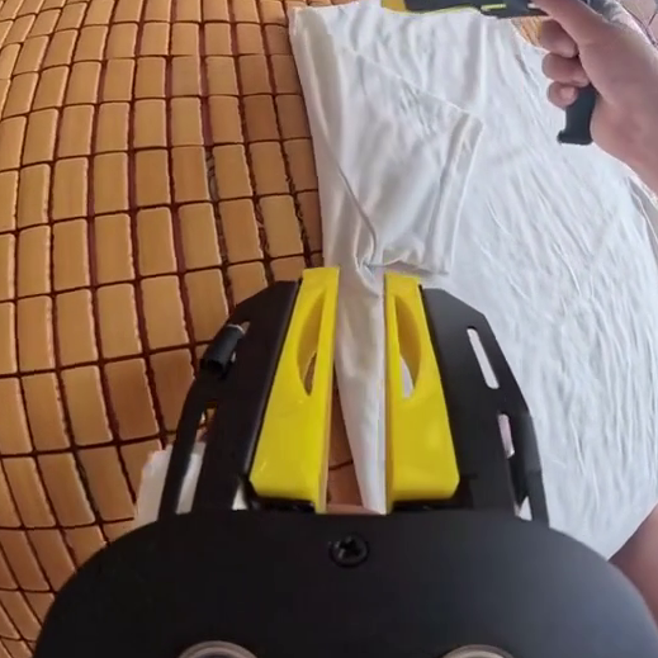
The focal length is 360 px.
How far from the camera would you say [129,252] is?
17.7 cm

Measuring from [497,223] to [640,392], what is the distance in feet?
0.811

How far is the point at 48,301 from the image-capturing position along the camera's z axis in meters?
0.161

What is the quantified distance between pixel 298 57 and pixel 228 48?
5.4 cm

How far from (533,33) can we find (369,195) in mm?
425

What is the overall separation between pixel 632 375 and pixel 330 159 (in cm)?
35.2

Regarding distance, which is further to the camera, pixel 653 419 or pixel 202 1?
pixel 653 419

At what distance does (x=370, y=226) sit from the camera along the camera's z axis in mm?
219

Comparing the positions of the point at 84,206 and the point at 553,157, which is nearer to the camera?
the point at 84,206

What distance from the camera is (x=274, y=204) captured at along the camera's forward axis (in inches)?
8.09

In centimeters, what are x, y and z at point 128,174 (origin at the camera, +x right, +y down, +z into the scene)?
(-12.1, -8.6, 18.0)

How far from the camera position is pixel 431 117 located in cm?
24.7

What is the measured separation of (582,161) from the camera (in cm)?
30.2

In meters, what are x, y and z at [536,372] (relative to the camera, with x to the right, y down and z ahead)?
(0.157, 0.038, 0.244)

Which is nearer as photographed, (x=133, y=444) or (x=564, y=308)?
(x=133, y=444)

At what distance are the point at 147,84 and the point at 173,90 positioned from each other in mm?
20

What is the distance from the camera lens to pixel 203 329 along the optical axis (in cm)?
18.6

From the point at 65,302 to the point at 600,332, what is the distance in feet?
1.330

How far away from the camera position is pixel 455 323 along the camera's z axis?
0.095 metres

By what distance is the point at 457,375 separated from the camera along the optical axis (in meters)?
0.082

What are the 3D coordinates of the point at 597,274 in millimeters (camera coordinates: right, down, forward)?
(258, -44, 279)
